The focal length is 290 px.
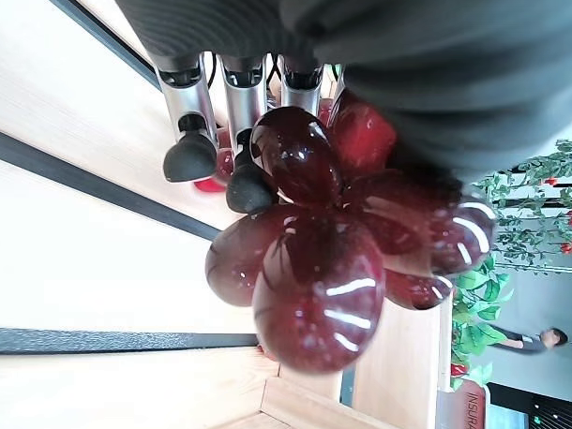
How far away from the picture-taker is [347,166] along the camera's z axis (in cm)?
8.4

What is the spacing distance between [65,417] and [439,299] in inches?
6.60

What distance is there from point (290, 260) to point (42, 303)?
12.4 centimetres

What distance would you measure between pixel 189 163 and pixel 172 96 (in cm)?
2.6

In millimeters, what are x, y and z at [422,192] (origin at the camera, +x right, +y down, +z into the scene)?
(31, -5, 67)

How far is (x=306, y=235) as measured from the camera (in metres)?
0.070

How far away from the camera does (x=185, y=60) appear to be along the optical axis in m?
0.095

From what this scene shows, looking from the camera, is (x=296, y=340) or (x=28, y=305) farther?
(x=28, y=305)

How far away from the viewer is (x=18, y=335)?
0.119 metres

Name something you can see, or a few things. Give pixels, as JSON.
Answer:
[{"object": "red grapes", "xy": [313, 260]}, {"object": "person", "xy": [538, 339]}]

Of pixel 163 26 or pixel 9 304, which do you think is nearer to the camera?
pixel 163 26

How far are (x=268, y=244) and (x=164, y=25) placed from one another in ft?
0.179

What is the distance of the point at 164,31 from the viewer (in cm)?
6.7

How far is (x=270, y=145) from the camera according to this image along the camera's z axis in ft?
0.271

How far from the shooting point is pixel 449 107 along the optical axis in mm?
51

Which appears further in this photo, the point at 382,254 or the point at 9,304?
the point at 9,304

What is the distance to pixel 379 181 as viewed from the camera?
2.93 inches

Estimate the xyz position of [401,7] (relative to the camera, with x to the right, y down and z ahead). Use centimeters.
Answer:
(1.6, -2.9, 4.3)
